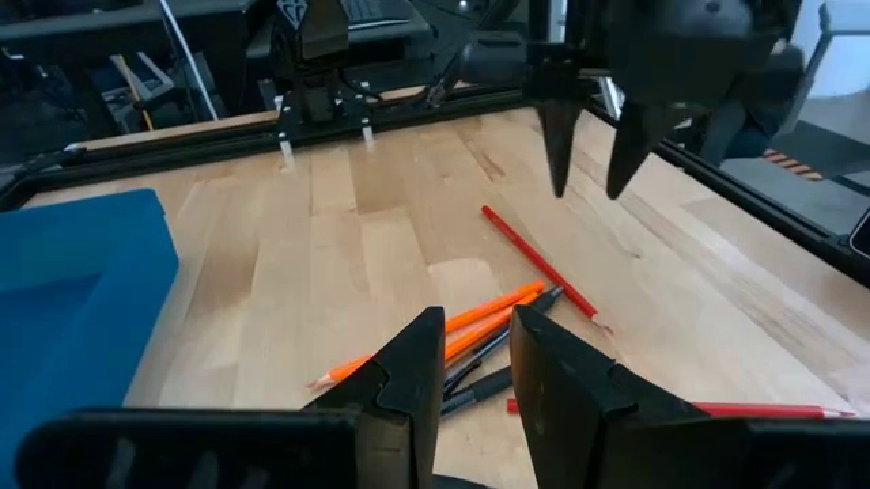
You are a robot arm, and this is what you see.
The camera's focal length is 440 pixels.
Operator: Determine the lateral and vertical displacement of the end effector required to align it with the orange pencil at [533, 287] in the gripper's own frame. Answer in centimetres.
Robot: 5.6 cm right / 7.7 cm down
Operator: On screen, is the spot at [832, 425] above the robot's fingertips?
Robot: no
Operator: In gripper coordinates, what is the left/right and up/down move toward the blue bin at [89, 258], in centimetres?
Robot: 31.4 cm left / 8.2 cm down
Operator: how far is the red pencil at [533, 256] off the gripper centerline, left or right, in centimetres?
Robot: 6.3 cm right
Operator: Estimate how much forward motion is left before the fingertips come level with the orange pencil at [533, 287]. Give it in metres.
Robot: 0.189 m
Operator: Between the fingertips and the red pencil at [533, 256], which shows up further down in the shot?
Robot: the fingertips
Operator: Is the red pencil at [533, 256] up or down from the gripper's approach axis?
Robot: down
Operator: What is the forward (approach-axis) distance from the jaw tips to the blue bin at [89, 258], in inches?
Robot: 10.0 in
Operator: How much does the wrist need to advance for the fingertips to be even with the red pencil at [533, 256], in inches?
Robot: 8.9 in
